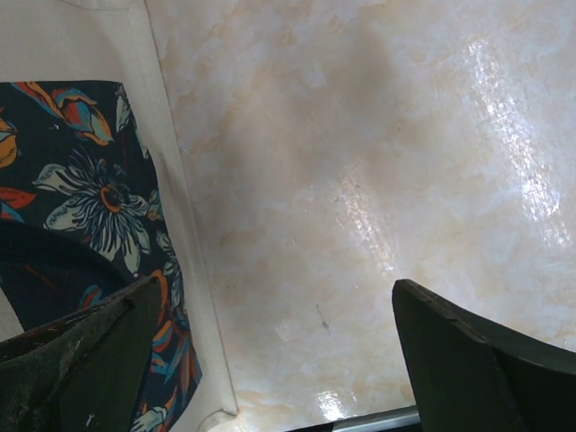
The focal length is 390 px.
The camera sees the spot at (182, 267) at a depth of 28.9 centimetres.
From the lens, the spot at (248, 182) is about 27.2 centimetres away.
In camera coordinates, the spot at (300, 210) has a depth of 26.7 centimetres.
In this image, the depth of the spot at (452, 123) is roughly 22.4 centimetres.
